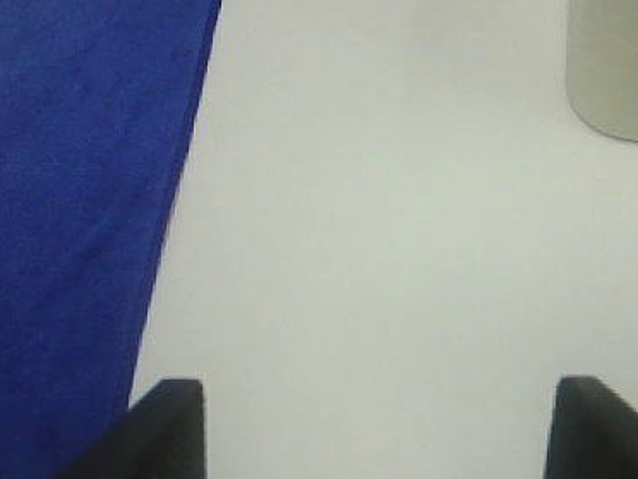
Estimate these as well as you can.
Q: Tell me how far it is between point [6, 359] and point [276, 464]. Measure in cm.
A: ~11.6 centimeters
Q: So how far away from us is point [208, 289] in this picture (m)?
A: Its depth is about 0.369 meters.
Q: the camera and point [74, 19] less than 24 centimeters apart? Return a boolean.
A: False
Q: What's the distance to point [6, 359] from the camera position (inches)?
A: Its depth is about 13.9 inches.
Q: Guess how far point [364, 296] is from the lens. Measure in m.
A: Depth: 0.368 meters.
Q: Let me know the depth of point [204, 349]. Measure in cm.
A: Estimated at 35.5 centimeters.
